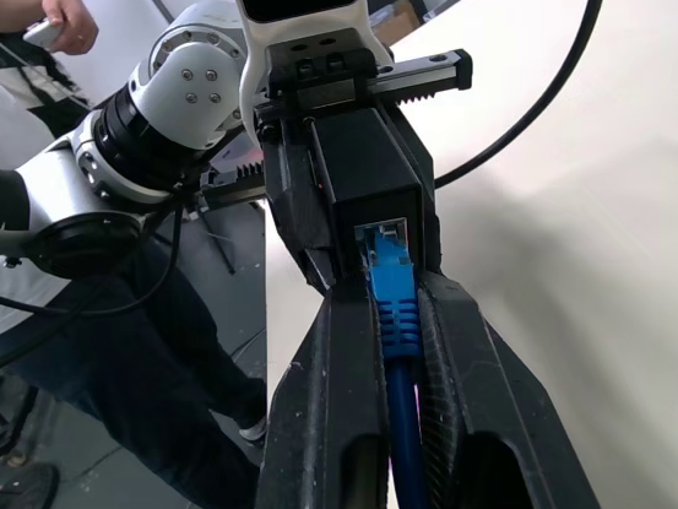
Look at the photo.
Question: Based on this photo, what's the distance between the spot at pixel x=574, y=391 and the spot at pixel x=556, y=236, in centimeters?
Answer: 8.9 cm

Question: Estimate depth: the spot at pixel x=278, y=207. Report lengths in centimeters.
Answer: 11.9 cm

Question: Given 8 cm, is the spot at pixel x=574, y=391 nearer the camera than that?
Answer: no

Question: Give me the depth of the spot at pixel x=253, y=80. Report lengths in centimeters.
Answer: 15.7 cm

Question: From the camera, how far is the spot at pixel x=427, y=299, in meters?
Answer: 0.081 m

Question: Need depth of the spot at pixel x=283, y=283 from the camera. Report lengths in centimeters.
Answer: 30.7 cm

